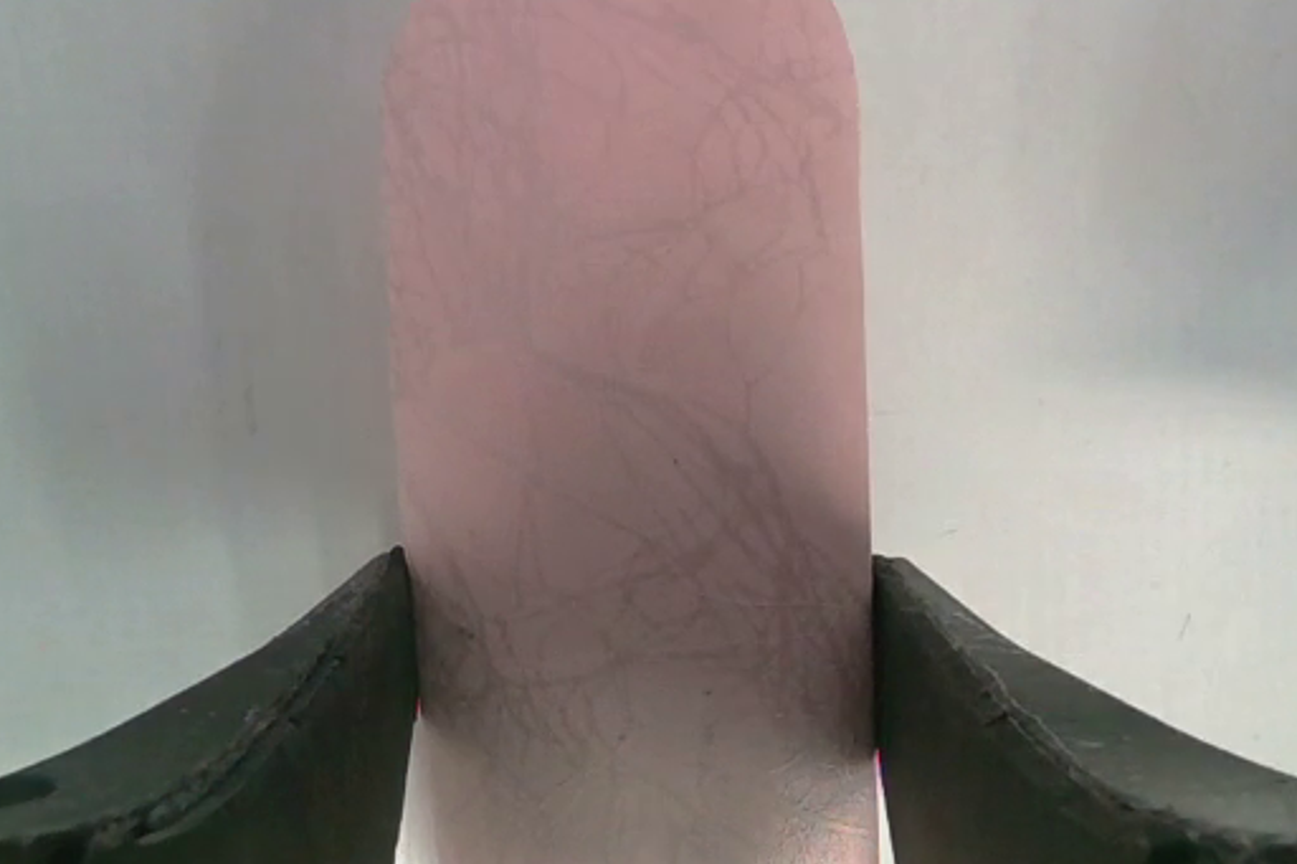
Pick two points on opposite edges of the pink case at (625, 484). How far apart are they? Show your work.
True size ≈ 5.9 cm
Edges: (400, 492), (866, 477)
Size in pixels = √((866 - 400)² + (492 - 477)²) = 466 px
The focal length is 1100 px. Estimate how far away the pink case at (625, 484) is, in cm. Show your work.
Distance = focal length × true size / size in pixels = 1100 × 5.9 / 466 = 13.9 cm
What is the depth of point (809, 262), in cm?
13.2
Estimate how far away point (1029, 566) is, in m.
0.208
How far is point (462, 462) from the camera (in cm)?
13.2
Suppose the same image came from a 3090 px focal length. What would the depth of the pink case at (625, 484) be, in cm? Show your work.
Distance = focal length × true size / size in pixels = 3090 × 5.9 / 466 = 39.1 cm
